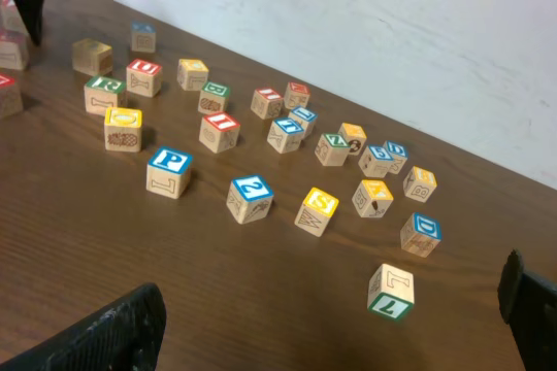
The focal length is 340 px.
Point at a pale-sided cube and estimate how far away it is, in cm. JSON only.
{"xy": [391, 294], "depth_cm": 27.1}
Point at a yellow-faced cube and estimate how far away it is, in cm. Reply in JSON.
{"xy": [320, 204], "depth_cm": 31.9}
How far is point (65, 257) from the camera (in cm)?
23.2
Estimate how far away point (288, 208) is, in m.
0.35
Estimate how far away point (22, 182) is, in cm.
26.1
